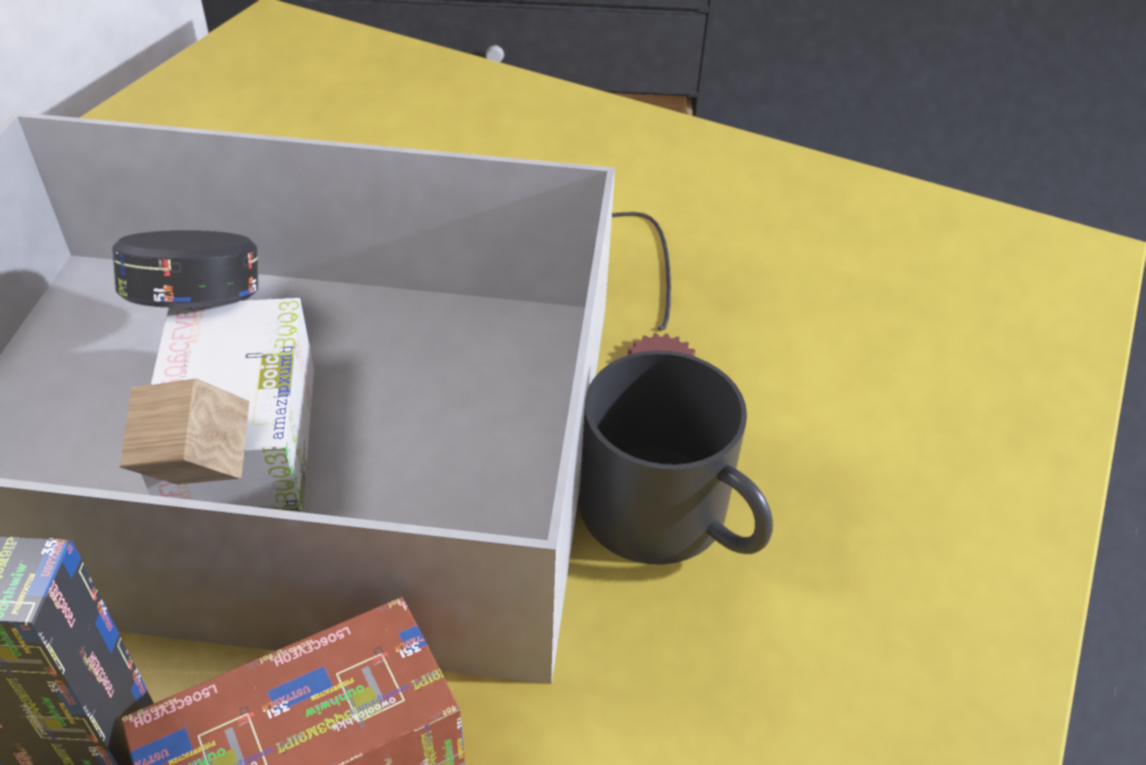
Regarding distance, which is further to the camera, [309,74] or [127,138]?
[309,74]

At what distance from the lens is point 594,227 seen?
718mm

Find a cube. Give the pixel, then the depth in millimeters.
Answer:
[185,432], 538 millimeters

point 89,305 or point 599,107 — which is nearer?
point 89,305

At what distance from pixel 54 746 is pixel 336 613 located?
136mm

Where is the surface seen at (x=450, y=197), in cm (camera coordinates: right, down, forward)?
(-8.1, -12.3, 71.3)

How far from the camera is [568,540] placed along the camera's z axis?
59.1 centimetres

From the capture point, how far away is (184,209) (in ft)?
2.450

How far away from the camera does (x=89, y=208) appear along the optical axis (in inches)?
29.77

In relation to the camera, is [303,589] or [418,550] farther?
[303,589]

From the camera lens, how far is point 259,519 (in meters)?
0.487

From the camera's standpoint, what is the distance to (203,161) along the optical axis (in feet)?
2.349

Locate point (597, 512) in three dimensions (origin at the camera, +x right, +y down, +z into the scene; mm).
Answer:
(14, 74, 611)

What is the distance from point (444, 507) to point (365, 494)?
1.91 inches

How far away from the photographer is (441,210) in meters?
0.722

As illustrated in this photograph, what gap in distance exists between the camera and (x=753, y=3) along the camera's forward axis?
2.638m

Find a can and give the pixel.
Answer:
[185,269]

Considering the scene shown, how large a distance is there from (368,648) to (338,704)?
2.9 centimetres

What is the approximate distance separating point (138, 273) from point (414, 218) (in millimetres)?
183
